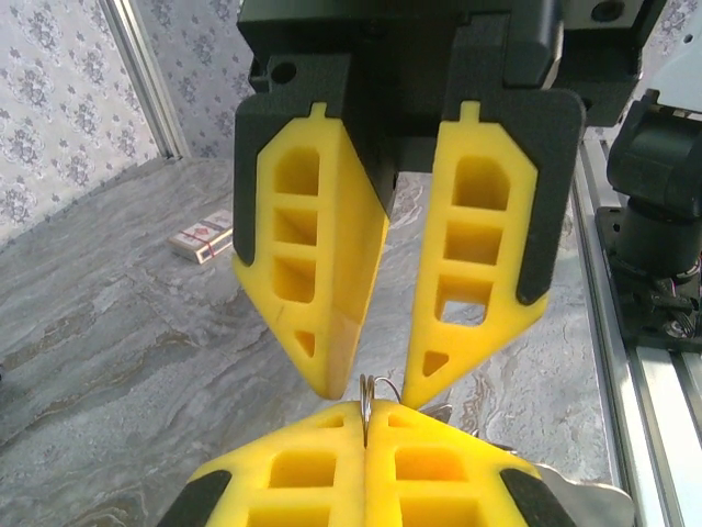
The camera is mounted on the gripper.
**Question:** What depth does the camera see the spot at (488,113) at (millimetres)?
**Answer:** It's roughly 83 millimetres from the lens.

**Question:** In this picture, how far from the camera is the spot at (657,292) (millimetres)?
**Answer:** Approximately 354 millimetres.

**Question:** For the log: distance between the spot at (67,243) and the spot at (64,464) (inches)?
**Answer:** roughly 14.2 inches

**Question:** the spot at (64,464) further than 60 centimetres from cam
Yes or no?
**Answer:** No.

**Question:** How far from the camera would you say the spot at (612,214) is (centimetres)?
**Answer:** Depth: 45.8 centimetres.

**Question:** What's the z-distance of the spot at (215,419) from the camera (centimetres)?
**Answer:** Roughly 31.8 centimetres from the viewpoint.

